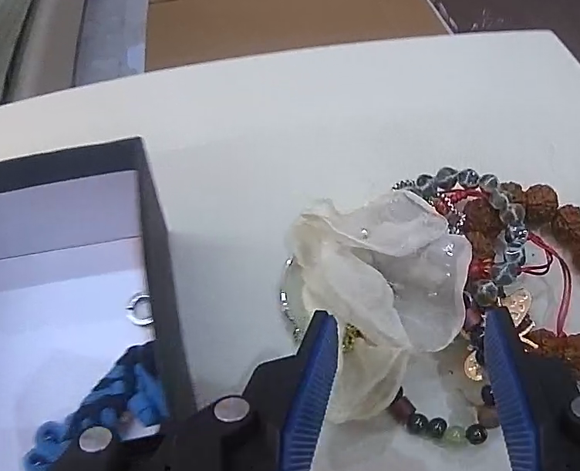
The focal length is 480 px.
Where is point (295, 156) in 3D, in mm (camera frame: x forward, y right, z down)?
(224, 2, -37)

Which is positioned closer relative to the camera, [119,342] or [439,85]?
[119,342]

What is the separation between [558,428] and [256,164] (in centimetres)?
17.9

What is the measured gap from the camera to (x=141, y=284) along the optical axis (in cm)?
18.8

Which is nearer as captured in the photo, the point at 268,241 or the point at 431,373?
the point at 431,373

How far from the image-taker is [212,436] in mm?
74

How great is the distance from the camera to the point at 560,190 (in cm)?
21.8

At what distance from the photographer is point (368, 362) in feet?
0.493

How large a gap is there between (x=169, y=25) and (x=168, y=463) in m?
1.054

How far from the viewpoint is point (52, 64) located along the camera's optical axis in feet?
1.966

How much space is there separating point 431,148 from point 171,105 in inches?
5.40

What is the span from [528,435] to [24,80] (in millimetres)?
607

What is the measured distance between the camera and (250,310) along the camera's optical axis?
187 millimetres

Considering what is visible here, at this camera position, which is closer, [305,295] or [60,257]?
[305,295]

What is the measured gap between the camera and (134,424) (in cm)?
15.4

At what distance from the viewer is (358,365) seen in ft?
0.499

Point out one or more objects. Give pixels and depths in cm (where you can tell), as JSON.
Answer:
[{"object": "silver ring", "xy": [140, 310]}, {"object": "dark bead strand", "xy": [448, 429]}, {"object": "white table", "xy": [337, 102], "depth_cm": 24.3}, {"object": "black box", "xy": [158, 224]}, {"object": "crumpled translucent bag", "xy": [383, 277], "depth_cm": 16.2}, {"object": "grey-blue bead bracelet", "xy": [496, 197]}]

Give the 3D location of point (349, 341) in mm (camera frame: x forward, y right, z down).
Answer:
(159, 19, 36)
